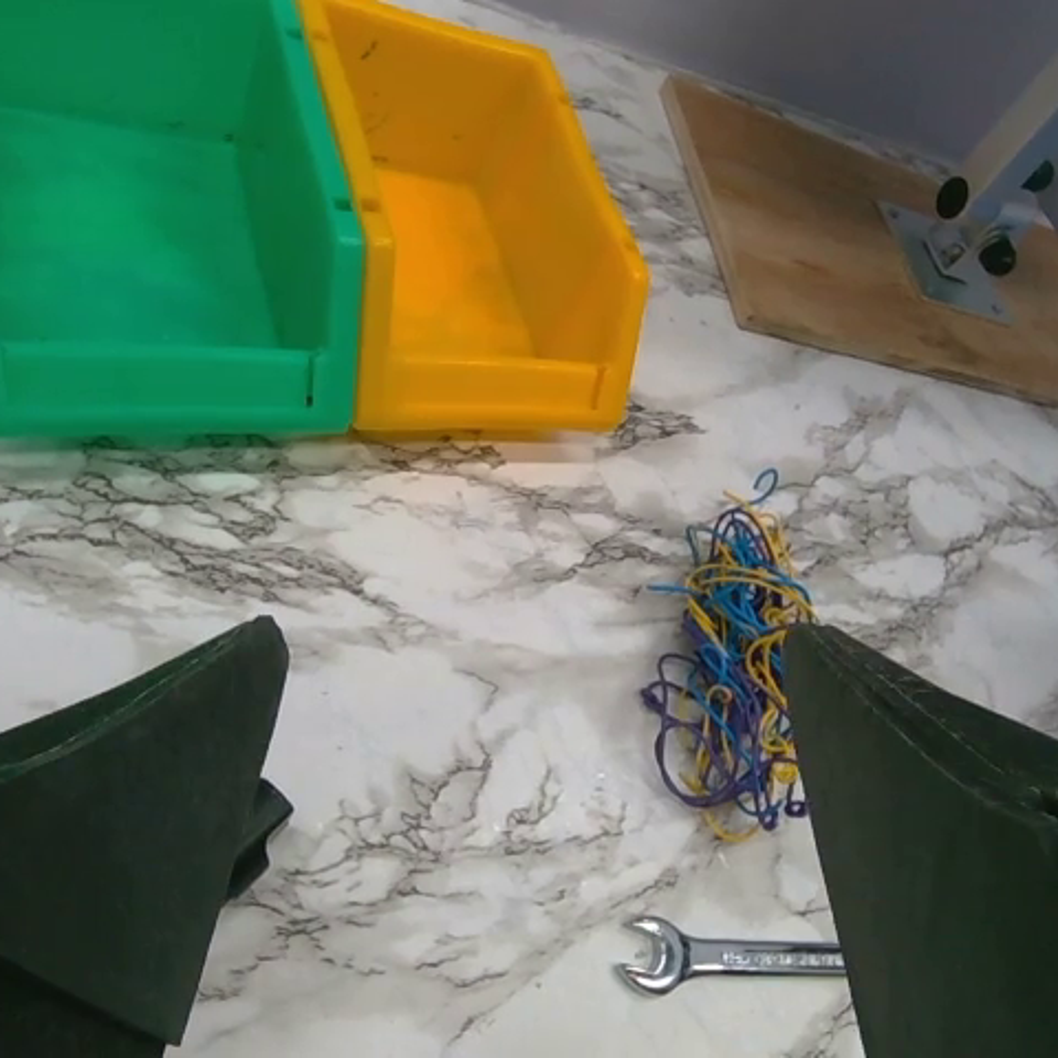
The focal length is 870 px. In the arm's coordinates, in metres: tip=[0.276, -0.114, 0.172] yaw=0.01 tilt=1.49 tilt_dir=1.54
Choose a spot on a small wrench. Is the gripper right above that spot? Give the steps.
Small wrench: at (684, 957)
Where the gripper would land: (330, 861)
Offset right in the picture: about 0.126 m
Offset up in the picture: about -0.019 m
Picture right, in the arm's axes = (cos(yaw), sin(yaw)) = (cos(0.01), sin(0.01)) = (1.000, 0.010)
Picture up, in the arm's axes = (-sin(yaw), cos(yaw)) = (-0.010, 1.000)
Move = offset right * picture right + offset up * picture up = 0.126 * (1.000, 0.010) + (-0.019) * (-0.010, 1.000) = (0.126, -0.018) m
Target = tip + move = (0.276, -0.114) + (0.126, -0.018) = (0.402, -0.132) m
Length of the move = sqrt(0.126^2 + (-0.018)^2) = 0.127 m
Lined up (within 0.02 m)? 0.127 >= 0.02, so no
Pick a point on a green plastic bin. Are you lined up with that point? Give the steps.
Green plastic bin: at (144, 241)
Where the gripper would land: (330, 861)
Offset right in the picture: about -0.113 m
Offset up in the picture: about 0.220 m
Picture right, in the arm's axes = (cos(yaw), sin(yaw)) = (cos(0.01), sin(0.01)) = (1.000, 0.010)
Picture up, in the arm's axes = (-sin(yaw), cos(yaw)) = (-0.010, 1.000)
Move = offset right * picture right + offset up * picture up = -0.113 * (1.000, 0.010) + 0.220 * (-0.010, 1.000) = (-0.115, 0.219) m
Target = tip + move = (0.276, -0.114) + (-0.115, 0.219) = (0.161, 0.105) m
Length of the move = sqrt((-0.115)^2 + 0.219^2) = 0.247 m
Lined up (within 0.02 m)? 0.247 >= 0.02, so no
